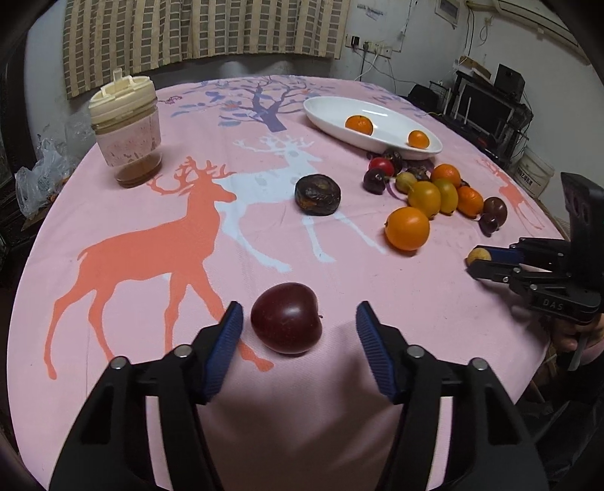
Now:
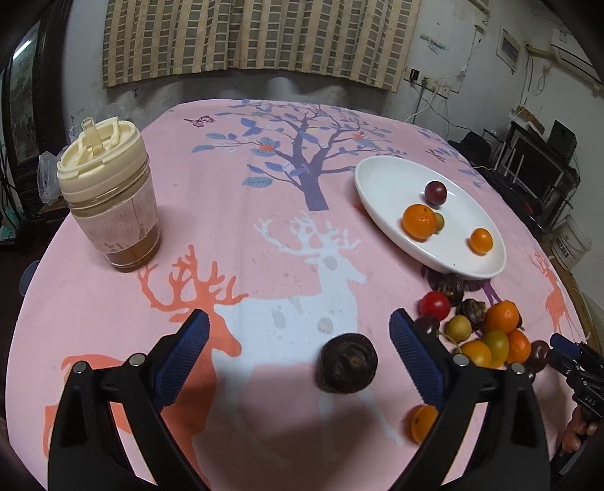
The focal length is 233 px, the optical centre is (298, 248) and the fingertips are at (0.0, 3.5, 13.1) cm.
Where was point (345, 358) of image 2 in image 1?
[314, 184]
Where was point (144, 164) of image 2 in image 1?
[155, 99]
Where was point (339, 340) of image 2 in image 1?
[307, 177]
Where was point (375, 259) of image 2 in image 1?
[327, 150]
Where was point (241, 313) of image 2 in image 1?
[232, 180]
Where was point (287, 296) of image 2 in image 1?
[265, 170]
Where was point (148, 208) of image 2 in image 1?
[157, 129]
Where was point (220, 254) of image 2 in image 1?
[210, 158]
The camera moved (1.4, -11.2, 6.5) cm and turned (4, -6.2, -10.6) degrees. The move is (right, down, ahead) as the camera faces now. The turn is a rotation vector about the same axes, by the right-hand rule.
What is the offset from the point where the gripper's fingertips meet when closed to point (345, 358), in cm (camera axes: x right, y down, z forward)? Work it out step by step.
In image 1: (314, 184)
Lens distortion: too large to triangulate
Estimated depth ~ 14.0 cm
Right of the camera ~ 3.1 cm
Down from the camera ~ 7.3 cm
Offset = (right, down, depth) - fingertips = (3.1, 7.3, 14.0) - (0.0, 3.5, 13.1) = (3.1, 3.8, 0.9) cm
If I closed now, would that point be between the fingertips? no
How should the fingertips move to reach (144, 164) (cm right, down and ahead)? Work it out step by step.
In image 1: (155, 99)
Lens distortion: too large to triangulate
Estimated depth ~ 14.6 cm
Right of the camera ~ -12.2 cm
Down from the camera ~ -6.7 cm
Offset = (right, down, depth) - fingertips = (-12.2, -6.7, 14.6) - (0.0, 3.5, 13.1) = (-12.2, -10.2, 1.5) cm
If I closed now, would that point be between the fingertips? no
